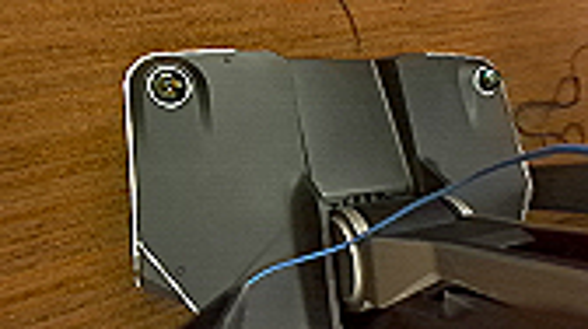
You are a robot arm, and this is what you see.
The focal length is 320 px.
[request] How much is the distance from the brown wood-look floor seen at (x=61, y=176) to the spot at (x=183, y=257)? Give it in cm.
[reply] Estimated: 40.8 cm.
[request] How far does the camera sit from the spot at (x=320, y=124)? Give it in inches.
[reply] Roughly 19.7 in.
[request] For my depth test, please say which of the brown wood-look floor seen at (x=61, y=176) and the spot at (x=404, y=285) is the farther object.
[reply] The brown wood-look floor seen at (x=61, y=176) is the farther one.
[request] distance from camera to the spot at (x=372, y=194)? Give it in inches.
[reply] The camera is 19.5 in from the spot at (x=372, y=194).
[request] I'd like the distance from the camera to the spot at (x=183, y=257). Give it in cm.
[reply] The spot at (x=183, y=257) sits about 38.5 cm away.
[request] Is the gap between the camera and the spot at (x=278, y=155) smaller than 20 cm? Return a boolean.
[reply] false
